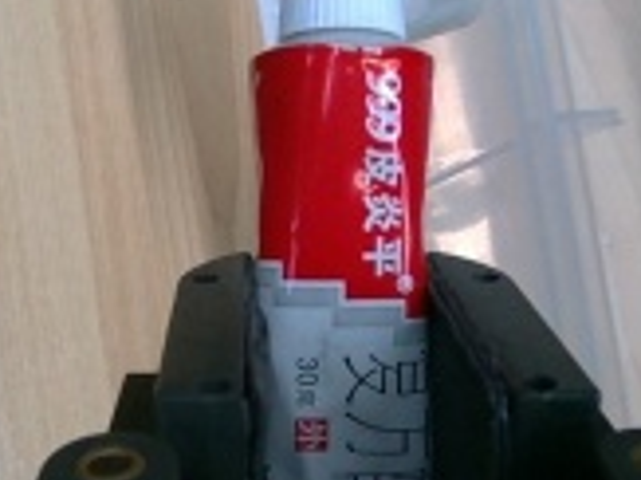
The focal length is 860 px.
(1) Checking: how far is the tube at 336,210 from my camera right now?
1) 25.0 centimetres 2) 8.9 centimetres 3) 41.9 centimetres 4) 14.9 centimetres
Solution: 2) 8.9 centimetres
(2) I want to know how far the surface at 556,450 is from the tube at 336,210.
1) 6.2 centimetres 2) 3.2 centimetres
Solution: 2) 3.2 centimetres
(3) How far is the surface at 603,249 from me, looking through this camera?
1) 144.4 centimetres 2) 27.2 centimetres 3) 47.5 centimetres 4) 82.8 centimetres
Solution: 2) 27.2 centimetres
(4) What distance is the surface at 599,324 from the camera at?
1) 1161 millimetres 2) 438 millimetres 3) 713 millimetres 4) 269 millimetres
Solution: 4) 269 millimetres
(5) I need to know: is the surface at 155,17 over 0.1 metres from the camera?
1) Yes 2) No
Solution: 1) Yes
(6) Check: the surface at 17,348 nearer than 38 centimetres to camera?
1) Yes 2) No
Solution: 1) Yes
